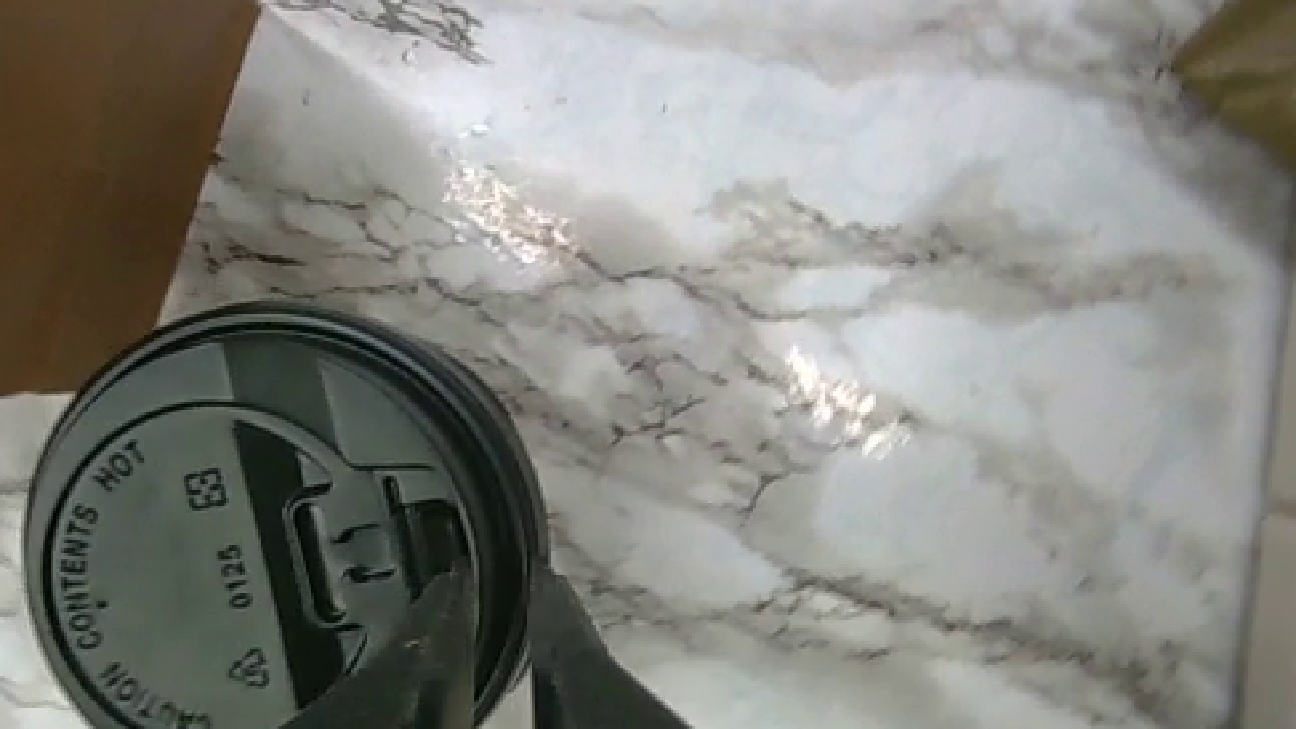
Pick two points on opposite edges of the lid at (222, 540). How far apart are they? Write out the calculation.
Real size: about 8.7 cm
Edge pixels: (29, 583), (530, 473)
Size in the image = sqrt((530 - 29)^2 + (583 - 473)^2) = 513 px
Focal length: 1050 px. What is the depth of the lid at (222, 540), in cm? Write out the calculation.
Distance = focal length * real size / size in the image = 1050 * 8.7 / 513 = 17.8 cm
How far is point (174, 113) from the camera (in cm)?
25.5
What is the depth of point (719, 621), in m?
0.288
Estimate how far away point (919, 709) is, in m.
0.285
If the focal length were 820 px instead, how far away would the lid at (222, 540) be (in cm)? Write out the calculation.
Distance = focal length * real size / size in the image = 820 * 8.7 / 513 = 13.9 cm
